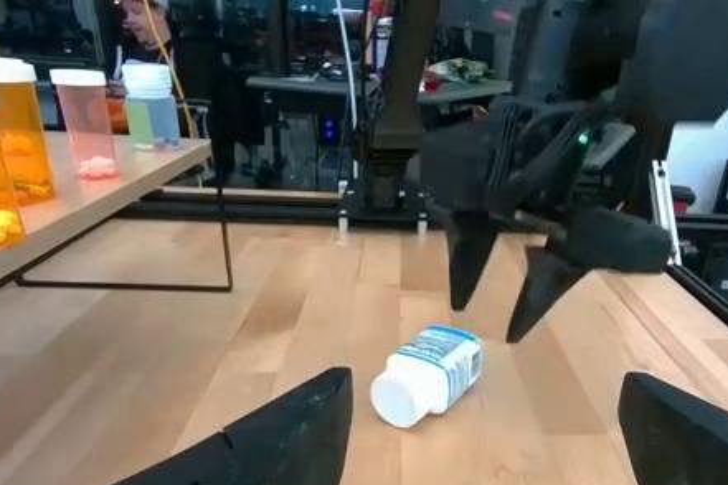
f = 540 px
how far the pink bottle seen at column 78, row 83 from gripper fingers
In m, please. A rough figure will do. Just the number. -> 0.36
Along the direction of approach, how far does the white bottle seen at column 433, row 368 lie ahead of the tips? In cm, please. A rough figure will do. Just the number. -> 20
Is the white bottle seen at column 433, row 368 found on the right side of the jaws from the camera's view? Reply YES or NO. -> NO
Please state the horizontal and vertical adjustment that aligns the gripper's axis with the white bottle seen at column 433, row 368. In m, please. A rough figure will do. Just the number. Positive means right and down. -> [-0.02, 0.10]
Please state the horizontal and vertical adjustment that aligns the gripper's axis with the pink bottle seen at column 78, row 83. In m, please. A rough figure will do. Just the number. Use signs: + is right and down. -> [-0.24, -0.07]
